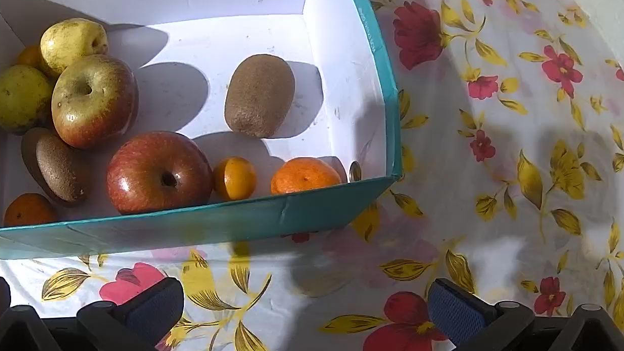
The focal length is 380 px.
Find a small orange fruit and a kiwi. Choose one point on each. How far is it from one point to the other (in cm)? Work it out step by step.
Small orange fruit: pixel (233, 176), depth ~ 24.3 cm
Kiwi: pixel (261, 89), depth ~ 25.5 cm
Gap across the image ~ 6.3 cm
Depth gap = 25.5 - 24.3 = 1.2 cm
Distance = sqrt(gap across the image**2 + depth gap**2) = sqrt(6.3**2 + 1.2**2) = 6.4 cm
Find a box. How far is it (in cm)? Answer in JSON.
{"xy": [186, 0], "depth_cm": 28.2}
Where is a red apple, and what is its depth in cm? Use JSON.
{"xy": [157, 171], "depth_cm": 21.4}
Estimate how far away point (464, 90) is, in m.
0.323
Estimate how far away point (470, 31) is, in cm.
34.7
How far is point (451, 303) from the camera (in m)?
0.110
